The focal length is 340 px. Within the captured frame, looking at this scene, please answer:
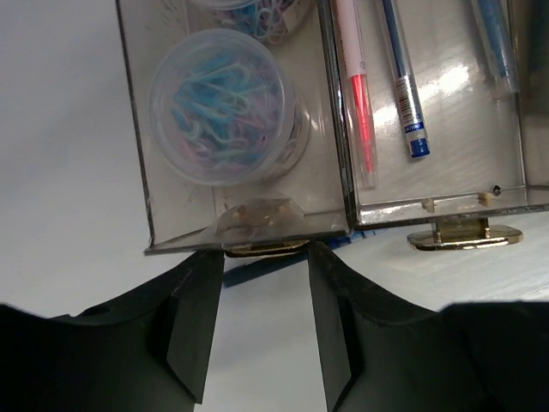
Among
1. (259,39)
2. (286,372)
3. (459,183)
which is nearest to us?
(259,39)

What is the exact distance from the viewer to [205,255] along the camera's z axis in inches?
4.80

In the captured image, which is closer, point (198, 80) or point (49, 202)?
point (198, 80)

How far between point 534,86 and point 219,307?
189 mm

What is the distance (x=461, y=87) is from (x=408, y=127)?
0.031 metres

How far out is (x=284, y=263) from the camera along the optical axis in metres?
0.184

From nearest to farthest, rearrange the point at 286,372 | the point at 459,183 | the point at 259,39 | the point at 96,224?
the point at 259,39
the point at 459,183
the point at 286,372
the point at 96,224

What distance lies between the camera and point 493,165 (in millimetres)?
155

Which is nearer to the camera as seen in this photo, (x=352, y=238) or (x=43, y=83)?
(x=352, y=238)

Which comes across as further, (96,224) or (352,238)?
(96,224)

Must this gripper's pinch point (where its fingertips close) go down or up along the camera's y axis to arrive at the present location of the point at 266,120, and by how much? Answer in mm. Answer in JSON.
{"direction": "up", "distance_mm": 52}

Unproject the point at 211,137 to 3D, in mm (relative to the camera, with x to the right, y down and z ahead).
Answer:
(-27, -30, 136)

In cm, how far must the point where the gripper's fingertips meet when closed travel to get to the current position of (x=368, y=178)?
6.2

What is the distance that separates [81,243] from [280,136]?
0.160 metres

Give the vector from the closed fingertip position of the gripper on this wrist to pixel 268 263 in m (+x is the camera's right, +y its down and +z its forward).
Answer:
(0.001, 0.013, 0.037)

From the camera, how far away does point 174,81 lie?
0.134 meters

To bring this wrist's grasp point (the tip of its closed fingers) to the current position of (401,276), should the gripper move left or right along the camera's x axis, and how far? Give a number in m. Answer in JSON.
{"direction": "right", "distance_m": 0.069}

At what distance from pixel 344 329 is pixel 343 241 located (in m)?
0.106

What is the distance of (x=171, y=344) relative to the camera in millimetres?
80

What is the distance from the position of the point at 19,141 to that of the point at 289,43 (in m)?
0.190

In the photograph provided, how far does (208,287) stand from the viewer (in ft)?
0.392

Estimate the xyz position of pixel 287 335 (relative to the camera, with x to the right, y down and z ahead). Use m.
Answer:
(0.006, 0.069, 0.187)

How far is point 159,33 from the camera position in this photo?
0.137 metres

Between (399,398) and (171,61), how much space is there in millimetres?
136

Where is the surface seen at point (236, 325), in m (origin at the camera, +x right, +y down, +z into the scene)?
(-0.023, 0.066, 0.194)

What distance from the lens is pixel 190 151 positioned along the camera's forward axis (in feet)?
0.447

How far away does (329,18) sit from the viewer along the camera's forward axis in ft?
0.519
